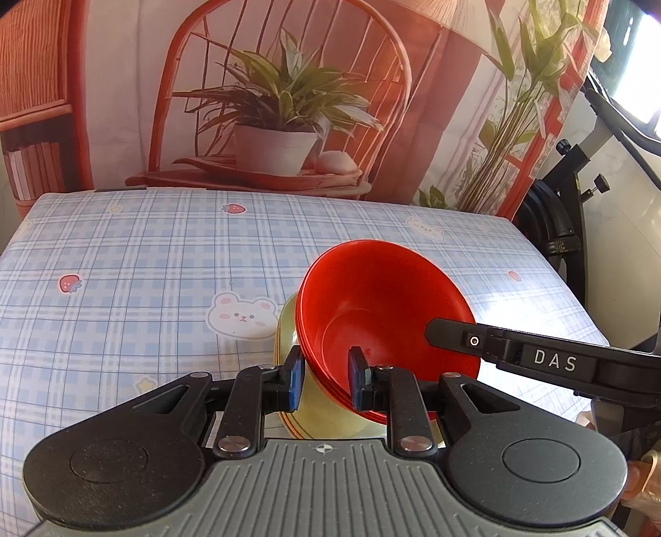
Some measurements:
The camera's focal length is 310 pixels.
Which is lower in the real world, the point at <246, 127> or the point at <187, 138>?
Of the point at <246, 127> and the point at <187, 138>, the point at <187, 138> is lower.
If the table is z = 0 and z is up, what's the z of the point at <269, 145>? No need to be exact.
Relative to the table, the height of the point at <269, 145> is 4 centimeters.
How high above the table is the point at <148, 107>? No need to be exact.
Measured up from the table, the point at <148, 107> is at 10 centimeters.
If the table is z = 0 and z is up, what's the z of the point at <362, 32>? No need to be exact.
The point at <362, 32> is 26 centimeters above the table.
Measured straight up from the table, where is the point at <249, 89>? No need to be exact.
The point at <249, 89> is 13 centimeters above the table.
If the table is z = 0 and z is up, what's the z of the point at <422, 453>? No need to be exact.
Relative to the table, the height of the point at <422, 453> is 17 centimeters.
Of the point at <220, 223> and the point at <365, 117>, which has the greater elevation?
Of the point at <220, 223> and the point at <365, 117>, the point at <365, 117> is higher.
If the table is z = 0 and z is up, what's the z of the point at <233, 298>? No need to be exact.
Measured up from the table, the point at <233, 298> is at 0 centimeters.
